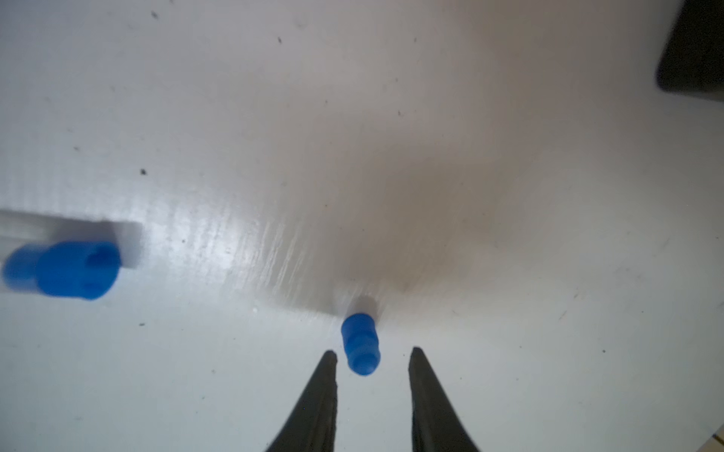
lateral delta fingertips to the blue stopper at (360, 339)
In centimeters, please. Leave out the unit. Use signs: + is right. -0.4
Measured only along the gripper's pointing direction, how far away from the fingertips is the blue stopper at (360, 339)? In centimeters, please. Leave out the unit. 1.3
